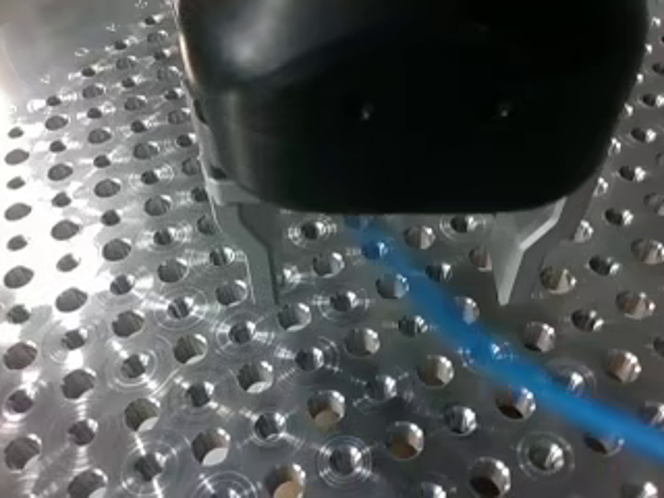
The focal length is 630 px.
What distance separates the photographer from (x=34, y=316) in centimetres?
17.7

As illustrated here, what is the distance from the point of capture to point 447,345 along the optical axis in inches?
6.32

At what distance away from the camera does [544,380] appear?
5.99 inches

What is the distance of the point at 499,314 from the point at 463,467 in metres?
0.043

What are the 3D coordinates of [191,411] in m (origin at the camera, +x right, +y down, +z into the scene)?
(-0.034, 0.040, 0.154)

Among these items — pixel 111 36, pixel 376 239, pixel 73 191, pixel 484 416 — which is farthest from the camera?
pixel 111 36

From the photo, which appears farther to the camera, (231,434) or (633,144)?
(633,144)

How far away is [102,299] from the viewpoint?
17.9cm

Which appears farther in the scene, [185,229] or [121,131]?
[121,131]

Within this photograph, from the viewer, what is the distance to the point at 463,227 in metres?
0.187

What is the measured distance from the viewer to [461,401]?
0.150 meters

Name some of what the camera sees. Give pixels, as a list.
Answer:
- blue cable (474,337)

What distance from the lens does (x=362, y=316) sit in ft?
0.552

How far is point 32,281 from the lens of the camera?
18.5 centimetres

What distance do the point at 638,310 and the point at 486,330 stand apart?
0.041 metres

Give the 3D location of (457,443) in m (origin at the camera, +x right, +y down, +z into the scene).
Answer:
(0.029, 0.045, 0.144)

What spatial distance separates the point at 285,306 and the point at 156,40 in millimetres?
150

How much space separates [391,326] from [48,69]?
18.2 cm
